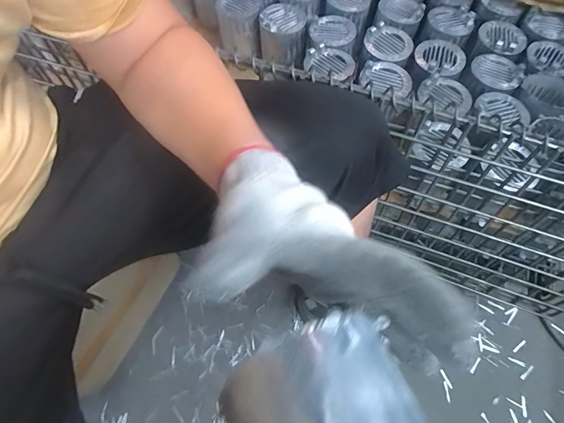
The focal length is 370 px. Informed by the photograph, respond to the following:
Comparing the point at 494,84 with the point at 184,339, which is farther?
the point at 184,339

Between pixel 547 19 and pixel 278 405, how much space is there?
2.627 ft

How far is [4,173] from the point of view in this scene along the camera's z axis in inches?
13.03

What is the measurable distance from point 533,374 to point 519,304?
6.14 inches

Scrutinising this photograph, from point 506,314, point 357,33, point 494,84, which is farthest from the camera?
point 506,314

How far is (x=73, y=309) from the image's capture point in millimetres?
405

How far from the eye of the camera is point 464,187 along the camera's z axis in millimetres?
510

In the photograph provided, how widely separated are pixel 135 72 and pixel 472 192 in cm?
45.4

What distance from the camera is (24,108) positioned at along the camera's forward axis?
361 millimetres

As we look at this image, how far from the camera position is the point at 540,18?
0.624 meters

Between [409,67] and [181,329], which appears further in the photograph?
[181,329]

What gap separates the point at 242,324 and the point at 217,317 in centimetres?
5.5

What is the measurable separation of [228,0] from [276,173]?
0.587 meters

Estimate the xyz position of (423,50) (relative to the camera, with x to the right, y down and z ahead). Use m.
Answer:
(0.252, -0.285, 0.621)

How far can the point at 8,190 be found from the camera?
33.9 centimetres

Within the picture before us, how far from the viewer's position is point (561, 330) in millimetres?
711

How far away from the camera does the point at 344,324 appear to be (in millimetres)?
175

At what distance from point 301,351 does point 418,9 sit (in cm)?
70.6

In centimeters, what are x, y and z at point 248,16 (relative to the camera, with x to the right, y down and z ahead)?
(-6.0, -36.9, 68.7)

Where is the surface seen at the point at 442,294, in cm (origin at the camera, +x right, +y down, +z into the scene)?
(7.8, 4.0, 17.2)

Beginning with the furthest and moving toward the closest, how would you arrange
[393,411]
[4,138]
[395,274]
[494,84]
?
[494,84]
[4,138]
[395,274]
[393,411]

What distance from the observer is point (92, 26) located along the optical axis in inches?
11.45
